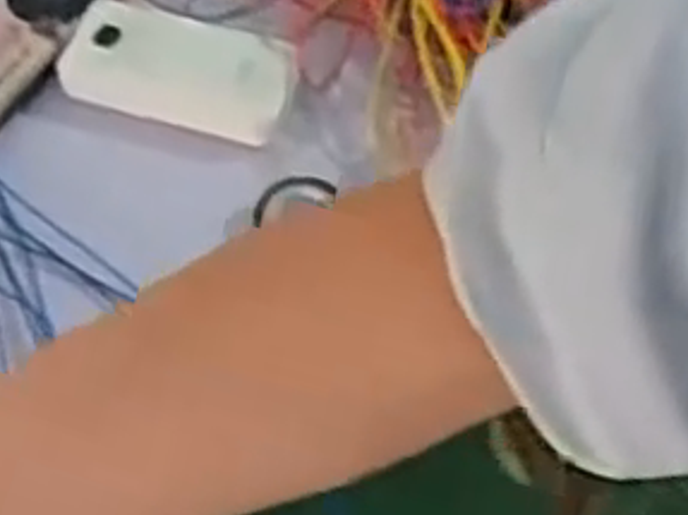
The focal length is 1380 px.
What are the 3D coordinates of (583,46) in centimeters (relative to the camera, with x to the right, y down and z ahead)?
(6.0, -5.3, 35.2)

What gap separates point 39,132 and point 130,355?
1.452 ft

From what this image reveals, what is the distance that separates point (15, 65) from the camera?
842 mm

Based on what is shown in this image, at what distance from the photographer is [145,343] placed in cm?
42.0

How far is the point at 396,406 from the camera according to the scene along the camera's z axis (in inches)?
16.92

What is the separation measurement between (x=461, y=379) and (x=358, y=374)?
32mm

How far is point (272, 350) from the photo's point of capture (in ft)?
1.395

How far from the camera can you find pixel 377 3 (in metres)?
0.853

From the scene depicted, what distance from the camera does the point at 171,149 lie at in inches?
32.63

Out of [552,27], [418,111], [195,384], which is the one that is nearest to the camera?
[552,27]

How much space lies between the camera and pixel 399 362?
429 millimetres

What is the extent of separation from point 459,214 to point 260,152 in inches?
18.28

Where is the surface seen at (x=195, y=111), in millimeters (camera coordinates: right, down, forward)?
(-90, -89, 830)

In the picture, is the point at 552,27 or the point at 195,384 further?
the point at 195,384

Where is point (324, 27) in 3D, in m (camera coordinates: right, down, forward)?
(-0.012, -0.144, 0.863)

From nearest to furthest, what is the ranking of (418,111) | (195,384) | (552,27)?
(552,27)
(195,384)
(418,111)

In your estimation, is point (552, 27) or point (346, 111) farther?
point (346, 111)

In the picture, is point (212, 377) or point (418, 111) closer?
point (212, 377)

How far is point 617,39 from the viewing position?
1.129 ft

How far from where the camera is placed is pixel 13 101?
0.832 metres

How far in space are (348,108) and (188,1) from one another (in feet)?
0.456

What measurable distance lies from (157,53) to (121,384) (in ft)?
1.481

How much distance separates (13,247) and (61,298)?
1.75 inches
